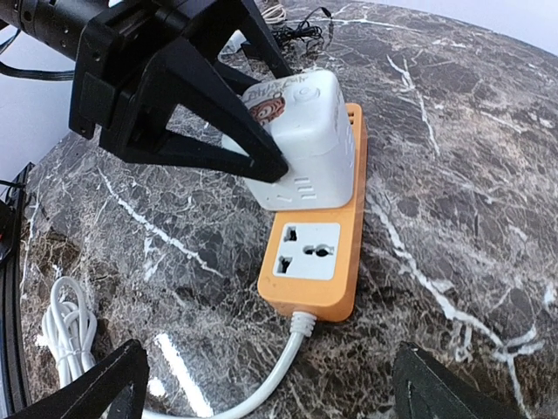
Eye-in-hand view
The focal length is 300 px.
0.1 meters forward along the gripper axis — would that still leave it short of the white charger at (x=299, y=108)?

no

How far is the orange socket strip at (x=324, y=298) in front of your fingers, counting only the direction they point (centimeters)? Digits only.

4.5

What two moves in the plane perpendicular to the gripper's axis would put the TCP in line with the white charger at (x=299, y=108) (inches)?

0.5 right, 2.9 up

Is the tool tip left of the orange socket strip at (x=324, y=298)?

yes

